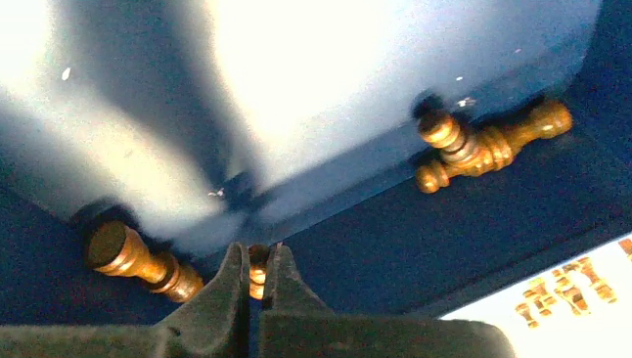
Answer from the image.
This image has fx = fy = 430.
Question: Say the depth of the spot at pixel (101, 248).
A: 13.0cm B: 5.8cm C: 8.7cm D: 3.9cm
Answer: A: 13.0cm

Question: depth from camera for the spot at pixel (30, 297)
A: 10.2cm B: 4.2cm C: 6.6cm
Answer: A: 10.2cm

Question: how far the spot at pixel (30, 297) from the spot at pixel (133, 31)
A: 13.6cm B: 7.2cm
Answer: B: 7.2cm

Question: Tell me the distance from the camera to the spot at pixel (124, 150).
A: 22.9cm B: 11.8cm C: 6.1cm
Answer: B: 11.8cm

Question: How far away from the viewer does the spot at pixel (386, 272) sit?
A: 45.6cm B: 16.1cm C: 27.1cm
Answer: B: 16.1cm

